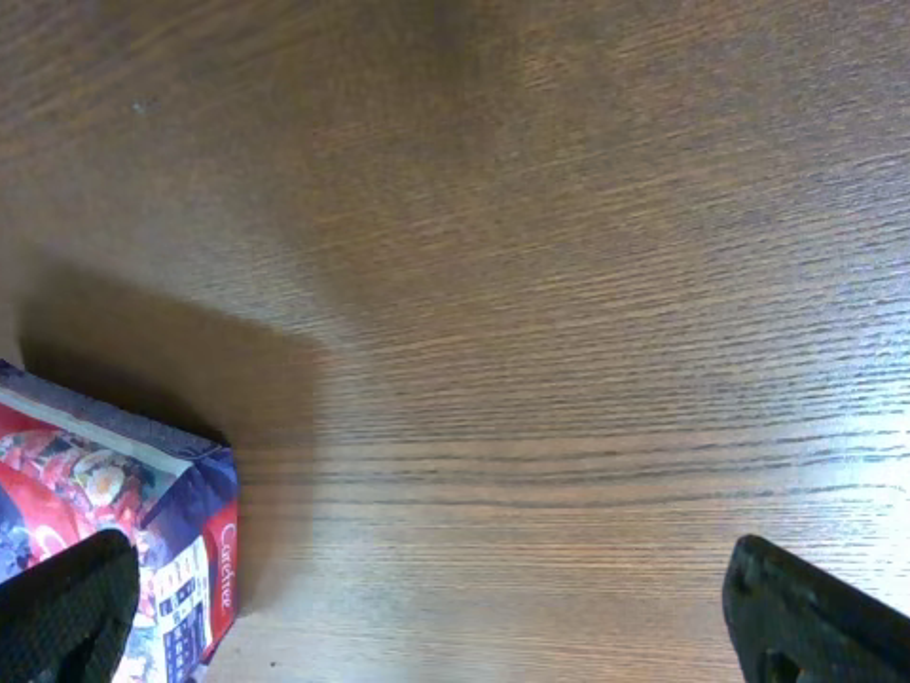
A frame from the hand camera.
> Determine the axial distance between the fingertips and the purple-and-red box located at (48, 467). Report lengths in metres. Digits only.
0.109
> If I wanted my jaws lined up with the purple-and-red box, how far would I slide sideways, in metres? Digits only. Count right as positive.
-0.138
